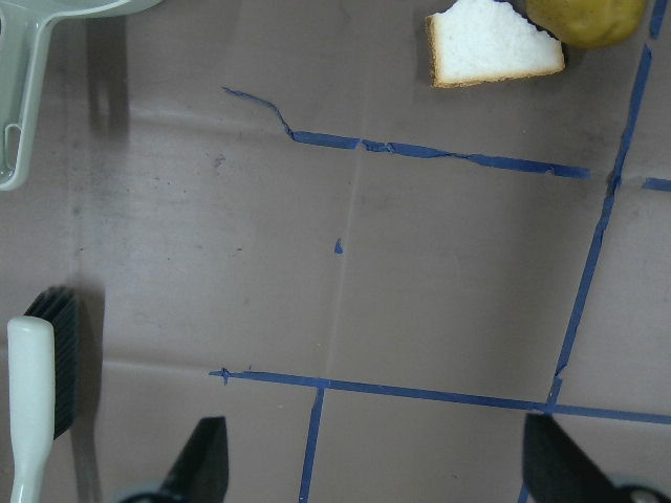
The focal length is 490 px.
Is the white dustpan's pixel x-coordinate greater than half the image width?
no
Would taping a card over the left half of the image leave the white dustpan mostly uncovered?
no
